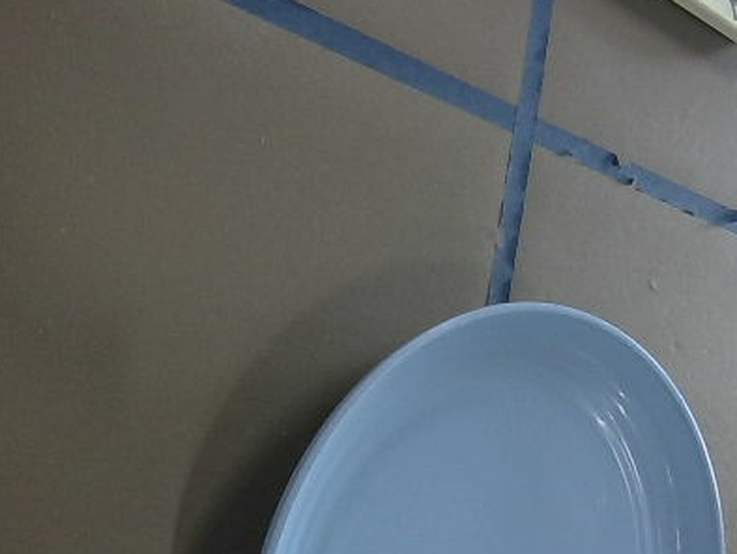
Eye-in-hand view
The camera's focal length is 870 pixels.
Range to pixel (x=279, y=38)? 26.7 centimeters from the camera.
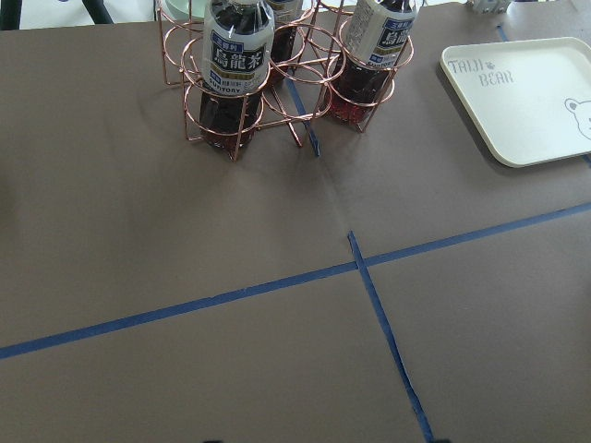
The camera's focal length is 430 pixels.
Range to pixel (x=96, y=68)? 52.9 centimeters from the camera.
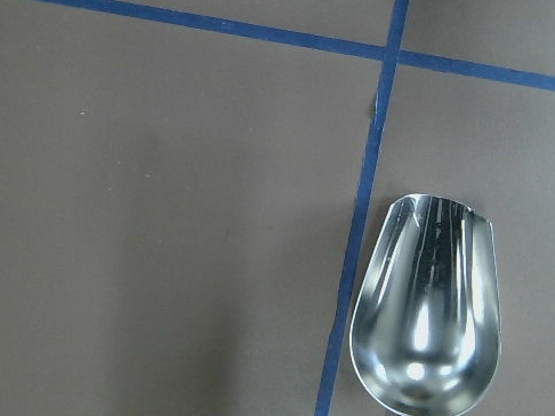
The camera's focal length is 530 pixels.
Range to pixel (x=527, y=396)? 38.4 centimeters from the camera.
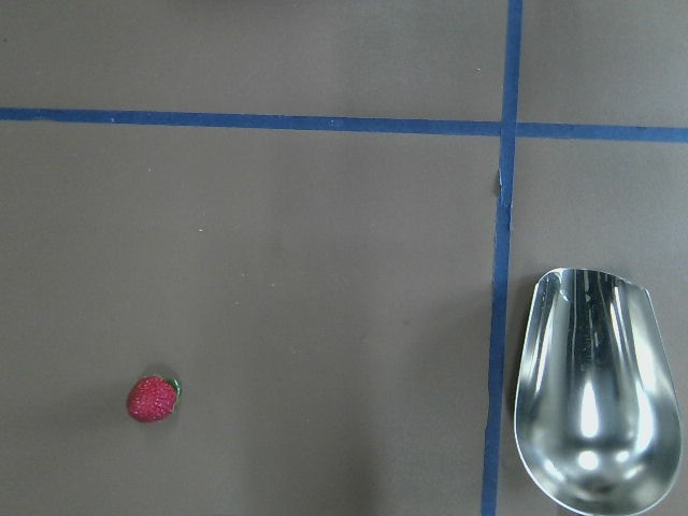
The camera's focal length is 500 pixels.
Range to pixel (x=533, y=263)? 34.1 centimeters from the camera.
